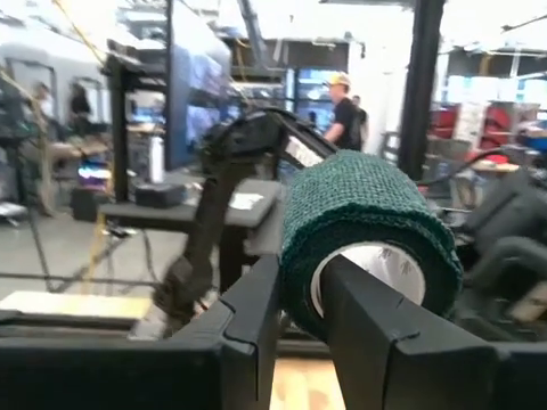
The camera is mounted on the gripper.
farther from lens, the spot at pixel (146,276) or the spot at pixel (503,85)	the spot at pixel (503,85)
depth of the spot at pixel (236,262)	1.03m
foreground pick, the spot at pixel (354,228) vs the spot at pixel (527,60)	the spot at pixel (354,228)
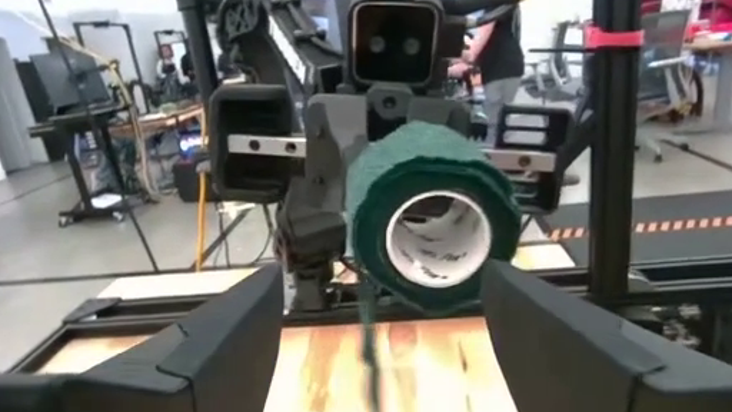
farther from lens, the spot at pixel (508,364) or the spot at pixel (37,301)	the spot at pixel (37,301)
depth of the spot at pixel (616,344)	0.07m
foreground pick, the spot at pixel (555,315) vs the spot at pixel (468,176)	the spot at pixel (555,315)
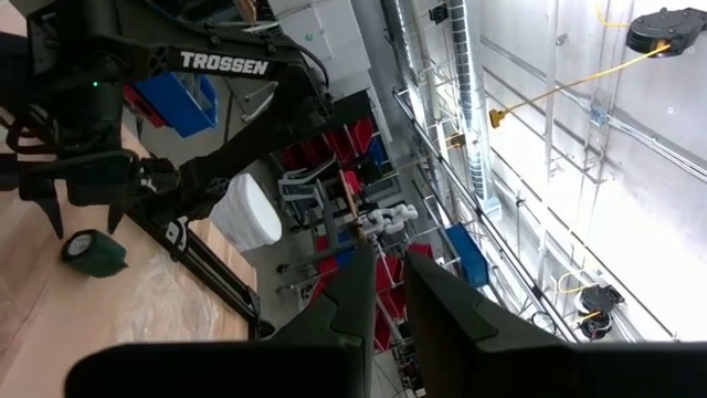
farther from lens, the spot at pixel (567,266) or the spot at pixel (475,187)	the spot at pixel (475,187)
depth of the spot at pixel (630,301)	3.35m
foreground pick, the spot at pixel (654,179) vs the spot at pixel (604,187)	the spot at pixel (654,179)
